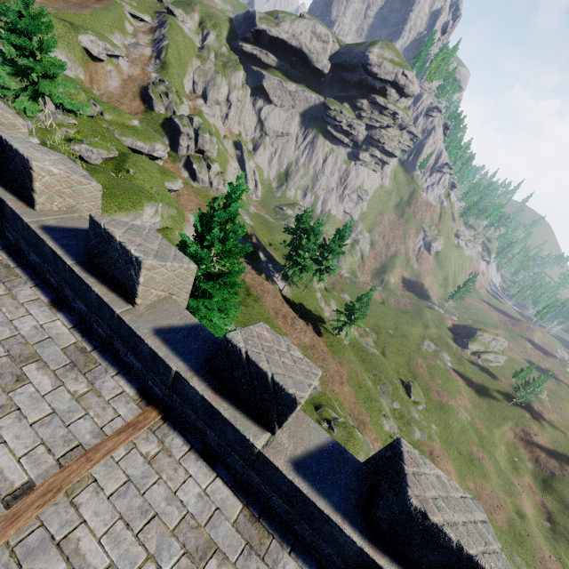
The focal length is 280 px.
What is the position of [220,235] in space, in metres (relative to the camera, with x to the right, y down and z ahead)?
(-3.04, -2.36, 13.62)

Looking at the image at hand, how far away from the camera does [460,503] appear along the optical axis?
3680 millimetres

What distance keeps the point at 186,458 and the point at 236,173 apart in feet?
223

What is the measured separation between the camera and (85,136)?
28641 millimetres

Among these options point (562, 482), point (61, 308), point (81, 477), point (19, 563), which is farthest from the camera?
point (562, 482)

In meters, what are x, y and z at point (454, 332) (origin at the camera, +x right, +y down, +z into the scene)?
(43.84, 12.25, 73.25)

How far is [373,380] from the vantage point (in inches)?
1731

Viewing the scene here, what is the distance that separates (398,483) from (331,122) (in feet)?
277

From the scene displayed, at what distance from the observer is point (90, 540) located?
3299 mm

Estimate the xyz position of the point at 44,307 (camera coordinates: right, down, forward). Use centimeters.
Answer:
(-438, 41, 518)

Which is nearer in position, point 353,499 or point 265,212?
point 353,499

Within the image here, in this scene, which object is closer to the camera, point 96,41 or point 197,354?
point 197,354

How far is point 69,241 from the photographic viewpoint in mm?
5219

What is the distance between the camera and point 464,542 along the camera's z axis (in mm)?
2998

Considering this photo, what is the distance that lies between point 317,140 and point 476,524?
3346 inches

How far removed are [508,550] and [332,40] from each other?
10111cm

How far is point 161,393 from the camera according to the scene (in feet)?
15.1

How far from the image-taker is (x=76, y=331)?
509 centimetres

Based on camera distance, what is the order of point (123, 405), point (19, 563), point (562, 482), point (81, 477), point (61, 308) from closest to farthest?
point (19, 563) < point (81, 477) < point (123, 405) < point (61, 308) < point (562, 482)

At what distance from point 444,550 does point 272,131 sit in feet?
273

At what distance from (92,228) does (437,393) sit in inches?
2398

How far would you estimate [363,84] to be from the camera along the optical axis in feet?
233
